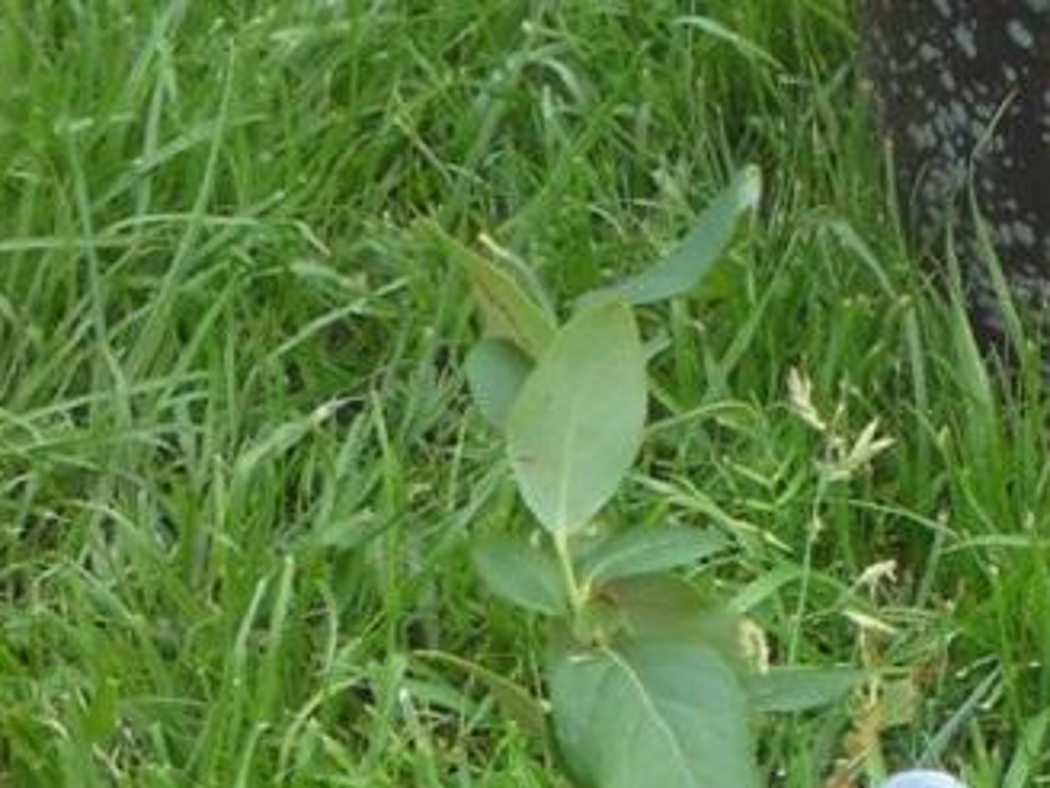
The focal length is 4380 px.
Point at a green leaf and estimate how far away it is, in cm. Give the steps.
Location: (581, 418)
Edge pixels: (549, 530), (613, 299)
Span in the image = sqrt((613 - 549)^2 + (530 - 299)^2) = 240 px
Real span: about 2.8 cm
Depth = focal length * real span / span in the image = 4380 * 2.8 / 240 = 51.1 cm
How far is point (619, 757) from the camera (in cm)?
50.5
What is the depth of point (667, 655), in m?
0.515
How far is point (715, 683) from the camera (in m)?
0.511
